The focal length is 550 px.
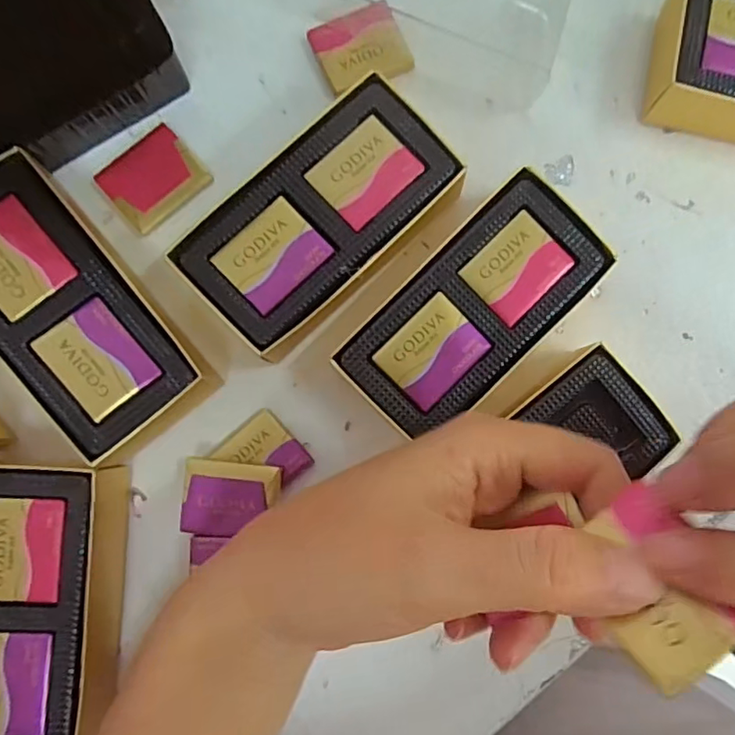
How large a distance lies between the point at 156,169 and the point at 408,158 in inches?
4.44

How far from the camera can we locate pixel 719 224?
252mm

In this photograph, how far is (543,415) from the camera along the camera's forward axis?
218 millimetres

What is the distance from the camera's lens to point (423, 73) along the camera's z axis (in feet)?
0.869

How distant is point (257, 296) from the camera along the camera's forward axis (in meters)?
0.230

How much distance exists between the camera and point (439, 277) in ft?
0.743

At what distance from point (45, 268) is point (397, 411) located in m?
0.146

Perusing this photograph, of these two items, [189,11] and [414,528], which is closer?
[414,528]

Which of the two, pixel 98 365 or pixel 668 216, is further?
pixel 668 216

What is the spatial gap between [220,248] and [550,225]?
134mm

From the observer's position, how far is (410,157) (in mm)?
233

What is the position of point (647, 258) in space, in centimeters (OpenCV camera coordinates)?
(13.5, -5.2, 25.3)

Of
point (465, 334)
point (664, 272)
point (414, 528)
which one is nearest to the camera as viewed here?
point (414, 528)

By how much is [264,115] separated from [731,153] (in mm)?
221

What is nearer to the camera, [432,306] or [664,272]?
[432,306]

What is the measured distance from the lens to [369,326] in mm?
226

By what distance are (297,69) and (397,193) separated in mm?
86

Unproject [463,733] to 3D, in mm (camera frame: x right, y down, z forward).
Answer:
(44, 164, 233)

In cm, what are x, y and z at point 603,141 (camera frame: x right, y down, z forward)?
(11.4, -10.7, 25.9)

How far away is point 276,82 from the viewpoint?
0.887 feet

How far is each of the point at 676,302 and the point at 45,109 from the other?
10.73 inches

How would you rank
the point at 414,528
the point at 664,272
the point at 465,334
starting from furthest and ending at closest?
the point at 664,272
the point at 465,334
the point at 414,528

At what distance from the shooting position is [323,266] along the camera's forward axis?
0.230 metres
